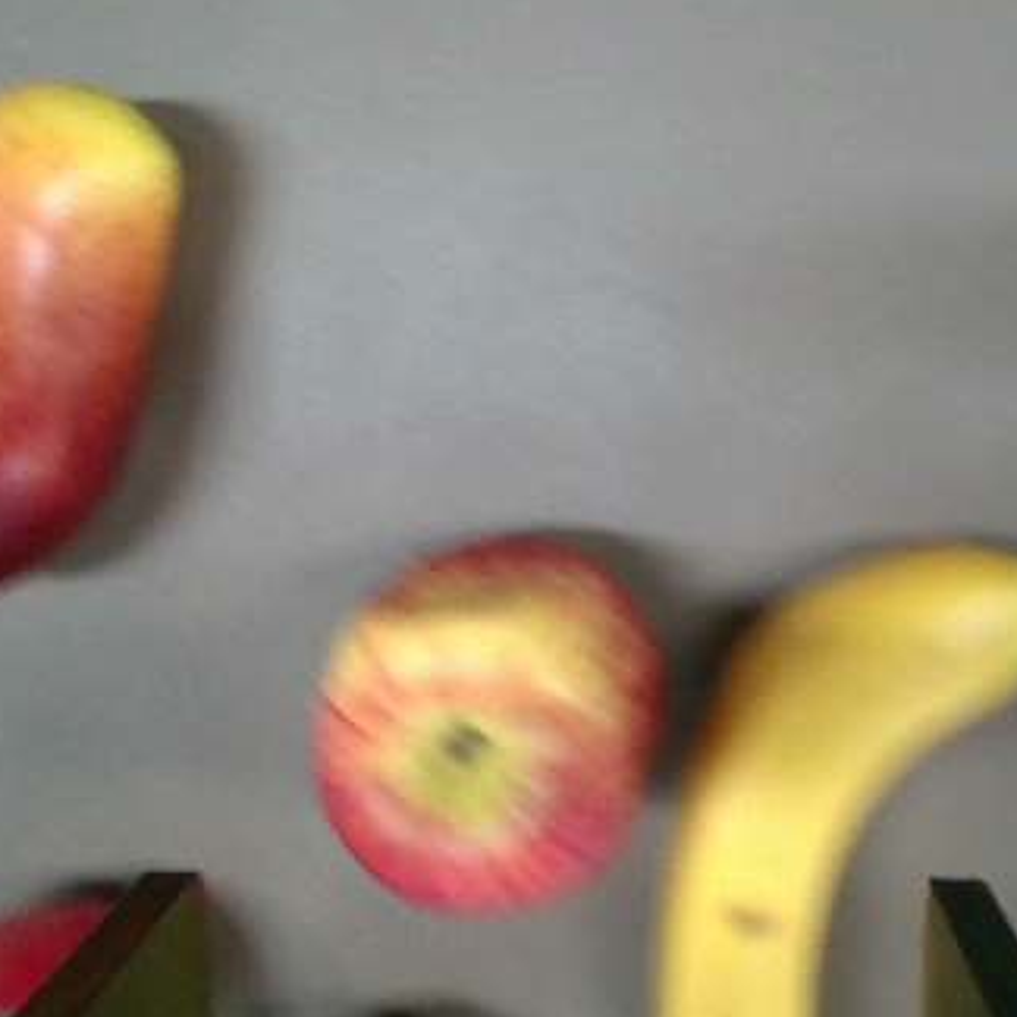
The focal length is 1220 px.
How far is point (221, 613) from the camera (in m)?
0.303
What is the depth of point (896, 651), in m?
0.248
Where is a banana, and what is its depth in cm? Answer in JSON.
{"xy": [886, 657], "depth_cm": 24.8}
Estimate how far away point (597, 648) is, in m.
0.239
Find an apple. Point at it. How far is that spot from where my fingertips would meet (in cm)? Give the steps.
Where the fingertips would meet: at (564, 944), depth ≈ 16.4 cm
Apple: at (494, 682), depth ≈ 23.2 cm
Forward = object depth − fingertip depth = 23.2 − 16.4 = 6.8 cm
Right of the fingertips ≈ -1.8 cm
Down from the fingertips ≈ -2.5 cm
Distance = √(forward² + right² + down²) = √(6.8² + (-1.8)² + (-2.5)²) = 7.5 cm
